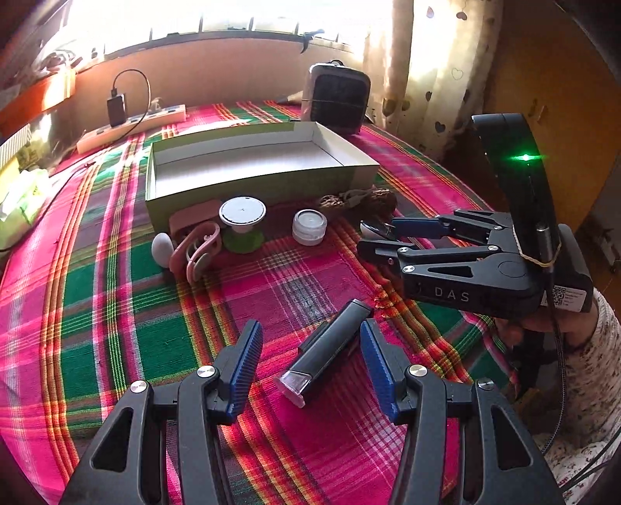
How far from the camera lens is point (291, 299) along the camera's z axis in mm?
159

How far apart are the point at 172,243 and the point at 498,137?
0.20 metres

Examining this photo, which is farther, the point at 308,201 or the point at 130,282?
the point at 308,201

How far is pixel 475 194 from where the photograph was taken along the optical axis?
36.6cm

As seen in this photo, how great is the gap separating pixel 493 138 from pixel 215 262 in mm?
187

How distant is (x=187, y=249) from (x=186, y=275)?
19 mm

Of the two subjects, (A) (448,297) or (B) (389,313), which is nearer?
(A) (448,297)

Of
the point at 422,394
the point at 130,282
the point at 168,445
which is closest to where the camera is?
the point at 422,394

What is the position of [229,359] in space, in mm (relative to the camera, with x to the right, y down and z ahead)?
(-31, 36, 83)

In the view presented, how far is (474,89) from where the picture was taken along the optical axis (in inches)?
24.07

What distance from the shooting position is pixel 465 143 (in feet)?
2.67

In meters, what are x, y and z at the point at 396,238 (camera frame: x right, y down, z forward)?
(0.083, -0.024, 0.219)

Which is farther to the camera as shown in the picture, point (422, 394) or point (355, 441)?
point (355, 441)

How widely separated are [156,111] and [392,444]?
612mm

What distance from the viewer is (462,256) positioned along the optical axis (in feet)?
0.40

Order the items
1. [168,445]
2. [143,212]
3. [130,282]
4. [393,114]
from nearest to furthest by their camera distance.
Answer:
[168,445], [130,282], [143,212], [393,114]

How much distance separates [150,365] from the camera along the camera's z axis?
0.363 ft

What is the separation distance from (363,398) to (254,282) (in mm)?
105

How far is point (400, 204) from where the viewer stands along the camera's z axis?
26.8 centimetres

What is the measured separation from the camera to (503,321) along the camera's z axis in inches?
5.04

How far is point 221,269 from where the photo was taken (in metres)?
0.17

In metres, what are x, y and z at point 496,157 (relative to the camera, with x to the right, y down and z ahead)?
(0.082, -0.047, 0.074)

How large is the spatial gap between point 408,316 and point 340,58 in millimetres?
800
